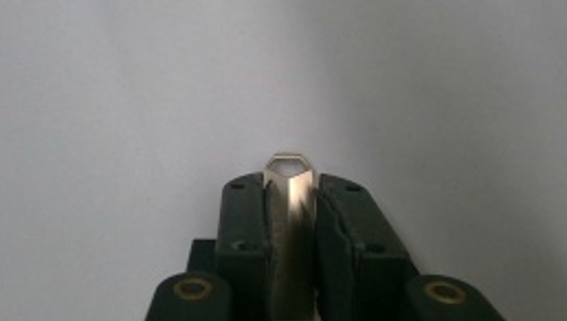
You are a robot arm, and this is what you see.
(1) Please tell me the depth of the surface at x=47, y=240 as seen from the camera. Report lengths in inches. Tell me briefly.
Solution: Seen from the camera, the surface at x=47, y=240 lies at a depth of 4.3 inches.
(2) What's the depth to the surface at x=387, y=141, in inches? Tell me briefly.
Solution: The camera sees the surface at x=387, y=141 at a depth of 4.8 inches.
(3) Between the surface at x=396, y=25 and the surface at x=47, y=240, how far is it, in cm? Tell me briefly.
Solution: As the crow flies, the surface at x=47, y=240 to the surface at x=396, y=25 is 10.4 centimetres.
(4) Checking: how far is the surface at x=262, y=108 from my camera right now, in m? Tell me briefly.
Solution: The range from the camera to the surface at x=262, y=108 is 0.122 metres.
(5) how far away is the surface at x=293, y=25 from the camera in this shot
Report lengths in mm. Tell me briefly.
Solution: The camera is separated from the surface at x=293, y=25 by 129 millimetres.
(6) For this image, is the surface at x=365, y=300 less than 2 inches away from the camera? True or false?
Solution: False
